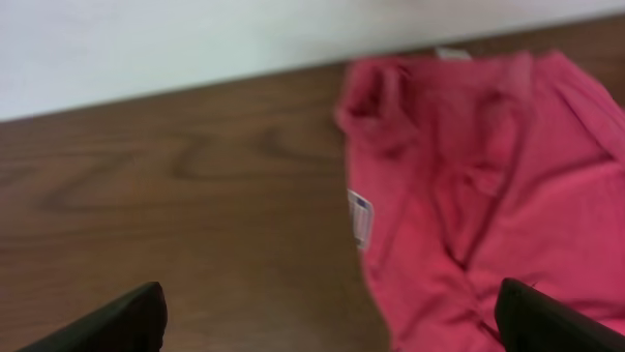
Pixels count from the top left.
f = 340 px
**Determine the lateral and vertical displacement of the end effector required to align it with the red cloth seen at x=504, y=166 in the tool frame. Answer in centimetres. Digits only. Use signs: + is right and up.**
15.6, -3.7

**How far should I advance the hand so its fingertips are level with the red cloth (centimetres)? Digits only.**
20.7

